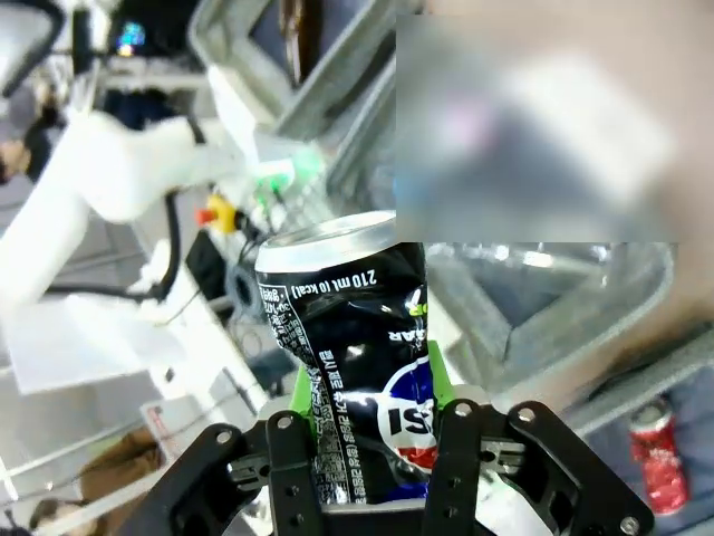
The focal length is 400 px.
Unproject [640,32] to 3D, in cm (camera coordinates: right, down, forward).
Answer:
(25.3, -21.6, 25.1)

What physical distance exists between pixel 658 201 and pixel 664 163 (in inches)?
1.37

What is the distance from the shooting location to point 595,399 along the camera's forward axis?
0.331 metres

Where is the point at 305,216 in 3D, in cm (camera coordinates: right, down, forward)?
(-9.3, -10.5, 71.9)

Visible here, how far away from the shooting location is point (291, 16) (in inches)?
17.83

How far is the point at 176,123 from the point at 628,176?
2.051ft

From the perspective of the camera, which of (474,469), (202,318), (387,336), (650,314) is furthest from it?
(202,318)

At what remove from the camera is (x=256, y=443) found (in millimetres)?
107

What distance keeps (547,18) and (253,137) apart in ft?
1.101

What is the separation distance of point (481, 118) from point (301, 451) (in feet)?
1.109

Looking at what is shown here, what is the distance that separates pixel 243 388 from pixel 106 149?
58.1 centimetres

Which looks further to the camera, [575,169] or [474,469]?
[575,169]

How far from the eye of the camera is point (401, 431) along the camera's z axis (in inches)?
4.49

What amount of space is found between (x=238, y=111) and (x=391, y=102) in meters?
0.198

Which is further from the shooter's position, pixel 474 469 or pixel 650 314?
pixel 650 314

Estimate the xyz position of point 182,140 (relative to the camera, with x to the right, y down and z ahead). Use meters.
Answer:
(-0.276, -0.213, 0.578)

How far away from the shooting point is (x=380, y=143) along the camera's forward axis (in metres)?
0.410

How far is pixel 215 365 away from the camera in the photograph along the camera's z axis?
903 mm

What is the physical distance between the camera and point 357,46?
35.9 centimetres

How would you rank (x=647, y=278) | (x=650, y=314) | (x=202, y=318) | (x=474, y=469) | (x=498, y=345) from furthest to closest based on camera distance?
(x=202, y=318) → (x=498, y=345) → (x=650, y=314) → (x=647, y=278) → (x=474, y=469)

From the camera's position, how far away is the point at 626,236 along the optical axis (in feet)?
0.984

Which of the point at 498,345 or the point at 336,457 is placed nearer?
the point at 336,457

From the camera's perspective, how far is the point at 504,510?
50.1 centimetres
